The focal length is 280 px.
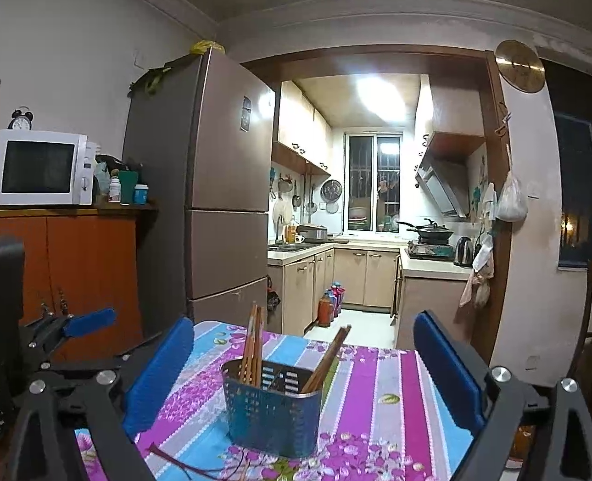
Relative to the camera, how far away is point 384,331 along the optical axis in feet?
8.532

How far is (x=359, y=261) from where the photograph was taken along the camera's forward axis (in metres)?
3.183

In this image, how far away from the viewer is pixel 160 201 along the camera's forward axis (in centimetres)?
108.4

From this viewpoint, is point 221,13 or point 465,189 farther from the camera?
point 465,189

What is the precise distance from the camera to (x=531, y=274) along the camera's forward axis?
1108 millimetres

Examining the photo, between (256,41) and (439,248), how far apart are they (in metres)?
2.080

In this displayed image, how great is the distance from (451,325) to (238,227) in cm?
141.2

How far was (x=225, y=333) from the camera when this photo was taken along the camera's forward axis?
0.805m

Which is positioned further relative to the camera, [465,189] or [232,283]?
[465,189]

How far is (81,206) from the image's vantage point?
2.660 feet

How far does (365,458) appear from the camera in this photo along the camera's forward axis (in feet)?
1.083

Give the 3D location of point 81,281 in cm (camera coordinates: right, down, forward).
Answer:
(-76.7, 14.4, 78.5)

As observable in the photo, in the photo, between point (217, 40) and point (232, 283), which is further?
point (217, 40)

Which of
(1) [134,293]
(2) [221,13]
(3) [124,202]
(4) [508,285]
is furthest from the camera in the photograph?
(2) [221,13]

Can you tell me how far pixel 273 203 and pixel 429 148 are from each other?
5.464 feet

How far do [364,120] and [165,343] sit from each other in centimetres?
359.8

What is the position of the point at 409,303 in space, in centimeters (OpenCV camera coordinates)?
(70.5, 39.0, 162.4)

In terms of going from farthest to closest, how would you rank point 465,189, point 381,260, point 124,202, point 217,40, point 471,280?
point 381,260, point 465,189, point 217,40, point 471,280, point 124,202

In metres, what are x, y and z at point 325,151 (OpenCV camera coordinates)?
(0.354, -1.097, 3.335)

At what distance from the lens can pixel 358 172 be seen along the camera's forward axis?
143.79 inches

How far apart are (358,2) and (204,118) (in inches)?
53.25

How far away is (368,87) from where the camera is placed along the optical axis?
2324 mm

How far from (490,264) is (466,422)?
1.543m
